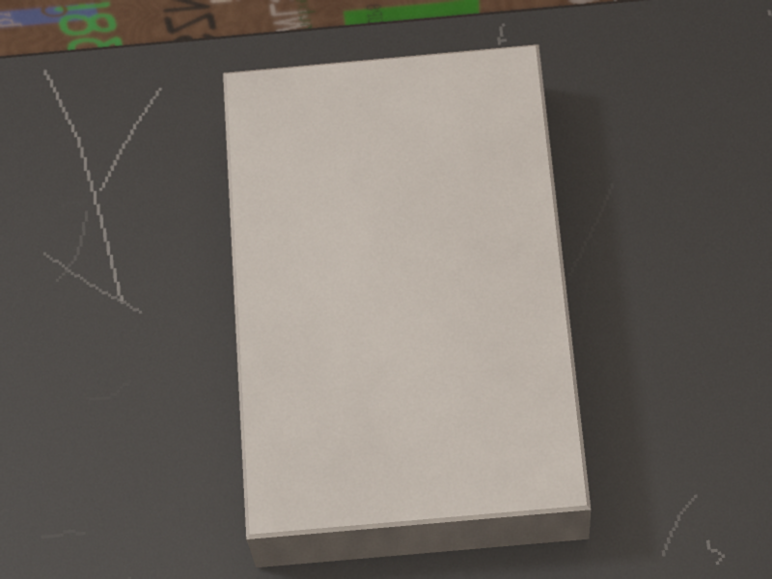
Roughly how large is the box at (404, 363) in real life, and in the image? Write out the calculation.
Actual size ≈ 11.6 cm
Opposite edges: (378, 59), (421, 553)
Size in the image = √((421 - 378)² + (553 - 59)²) = 496 px
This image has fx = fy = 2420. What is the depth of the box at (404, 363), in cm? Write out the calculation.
Depth = focal length · actual size / size in the image = 2420 · 11.6 / 496 = 56.6 cm
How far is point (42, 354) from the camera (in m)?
0.558
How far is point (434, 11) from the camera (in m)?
1.060
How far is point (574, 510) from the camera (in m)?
0.514
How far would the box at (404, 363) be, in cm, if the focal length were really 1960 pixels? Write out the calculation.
Depth = focal length · actual size / size in the image = 1960 · 11.6 / 496 = 45.8 cm
